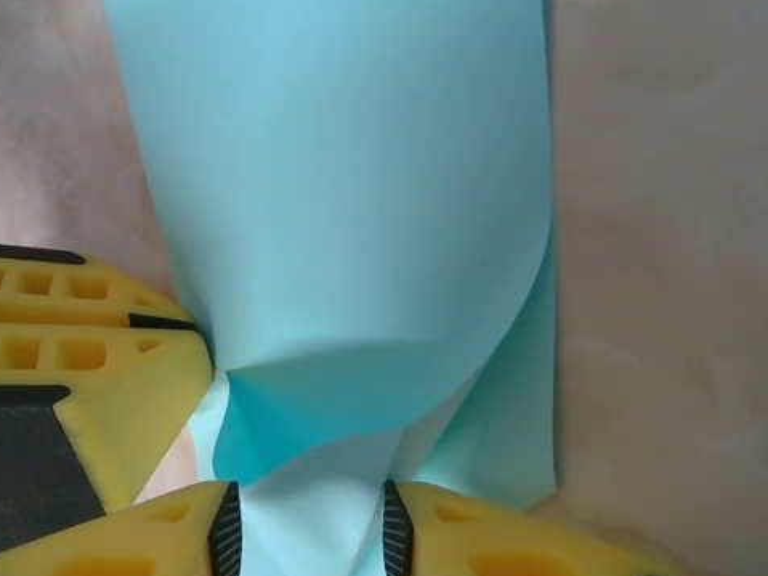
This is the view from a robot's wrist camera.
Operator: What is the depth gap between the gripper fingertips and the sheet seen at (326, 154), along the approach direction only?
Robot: 3.6 centimetres
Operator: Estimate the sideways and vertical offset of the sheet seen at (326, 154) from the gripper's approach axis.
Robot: right 0.2 centimetres, up 4.4 centimetres
